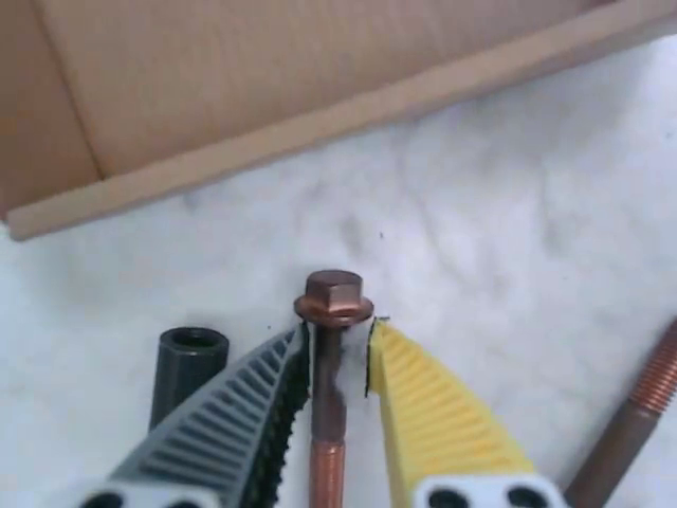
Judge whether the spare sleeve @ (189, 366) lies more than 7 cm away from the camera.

yes

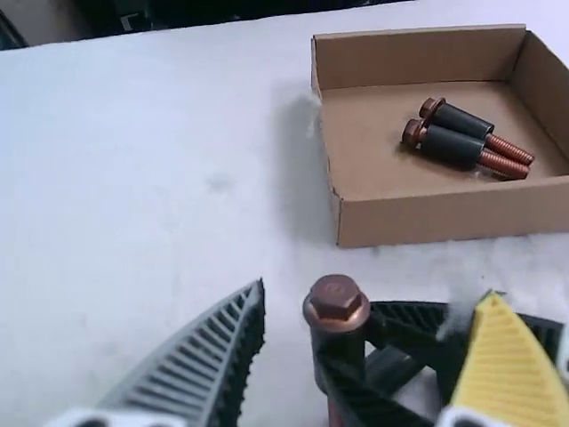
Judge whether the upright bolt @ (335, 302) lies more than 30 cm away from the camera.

no

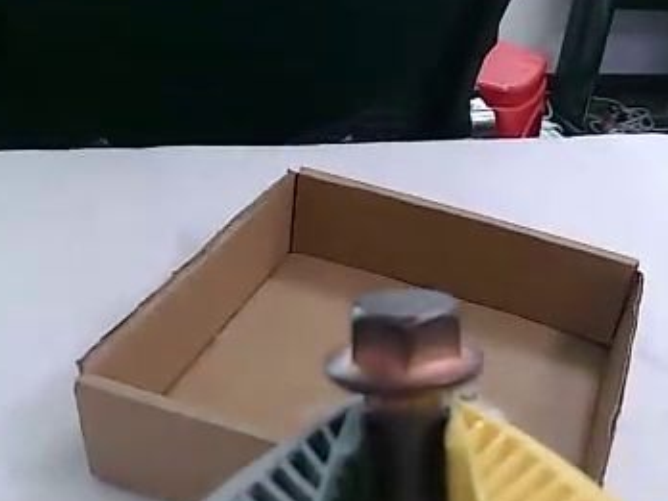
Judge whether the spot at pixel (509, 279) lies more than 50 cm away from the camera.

no

